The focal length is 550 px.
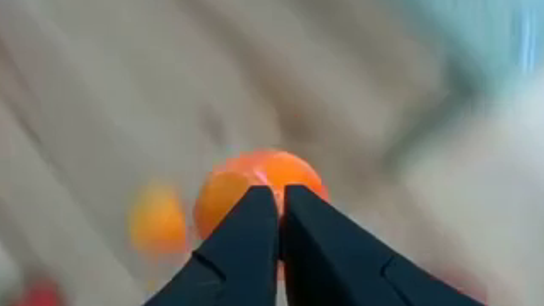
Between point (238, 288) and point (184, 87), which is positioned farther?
point (184, 87)

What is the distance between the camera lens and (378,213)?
31.5 centimetres

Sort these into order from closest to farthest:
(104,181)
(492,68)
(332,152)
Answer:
1. (492,68)
2. (104,181)
3. (332,152)

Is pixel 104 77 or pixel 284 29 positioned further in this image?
pixel 284 29

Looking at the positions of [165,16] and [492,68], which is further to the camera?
[165,16]

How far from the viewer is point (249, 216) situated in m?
0.089

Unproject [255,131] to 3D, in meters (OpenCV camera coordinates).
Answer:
(-0.010, -0.013, 0.319)

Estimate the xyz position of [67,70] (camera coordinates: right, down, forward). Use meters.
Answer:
(-0.119, -0.048, 0.313)

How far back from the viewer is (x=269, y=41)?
1.104 feet

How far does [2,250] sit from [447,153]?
25.2cm

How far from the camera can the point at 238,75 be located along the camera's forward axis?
327 mm

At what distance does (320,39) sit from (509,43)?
0.157 meters

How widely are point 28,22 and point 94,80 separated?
0.184 feet

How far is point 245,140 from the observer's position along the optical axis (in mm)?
317

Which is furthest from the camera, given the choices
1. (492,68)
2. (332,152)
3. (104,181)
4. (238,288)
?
(332,152)

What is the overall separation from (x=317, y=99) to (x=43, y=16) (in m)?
0.172

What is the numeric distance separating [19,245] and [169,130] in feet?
0.327

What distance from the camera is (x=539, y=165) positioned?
1.105 feet

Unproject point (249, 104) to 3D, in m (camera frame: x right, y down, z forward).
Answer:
(-0.014, -0.029, 0.323)

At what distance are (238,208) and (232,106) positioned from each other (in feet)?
0.758

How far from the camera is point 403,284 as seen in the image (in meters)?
0.069

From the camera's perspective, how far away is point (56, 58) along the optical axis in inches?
12.38

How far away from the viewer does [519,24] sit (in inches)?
7.84
